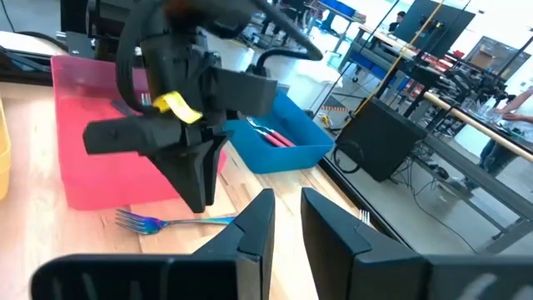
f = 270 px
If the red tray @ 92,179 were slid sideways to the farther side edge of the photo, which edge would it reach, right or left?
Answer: right
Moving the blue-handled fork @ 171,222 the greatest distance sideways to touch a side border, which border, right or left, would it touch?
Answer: right
